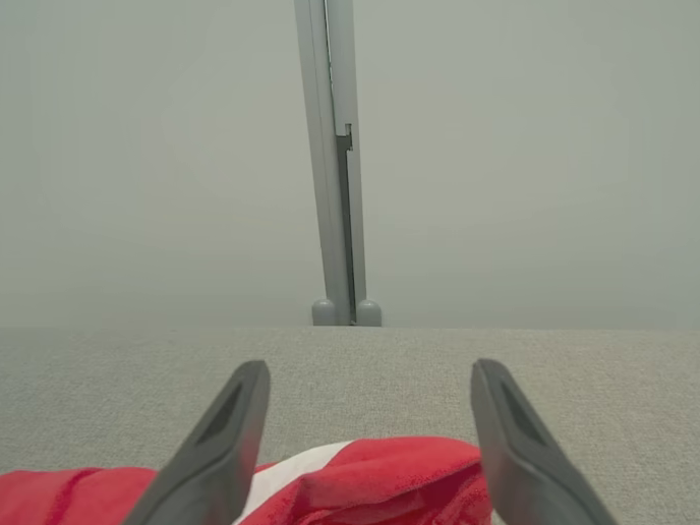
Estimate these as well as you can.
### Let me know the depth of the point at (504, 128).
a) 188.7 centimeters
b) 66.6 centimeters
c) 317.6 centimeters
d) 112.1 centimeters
b

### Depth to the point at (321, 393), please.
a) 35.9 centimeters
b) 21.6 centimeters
a

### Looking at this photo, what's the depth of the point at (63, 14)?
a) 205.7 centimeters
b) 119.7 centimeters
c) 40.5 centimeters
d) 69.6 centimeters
d

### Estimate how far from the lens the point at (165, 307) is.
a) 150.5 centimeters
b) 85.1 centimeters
b

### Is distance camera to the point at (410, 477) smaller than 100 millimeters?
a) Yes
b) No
b

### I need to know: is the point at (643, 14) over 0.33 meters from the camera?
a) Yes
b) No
a

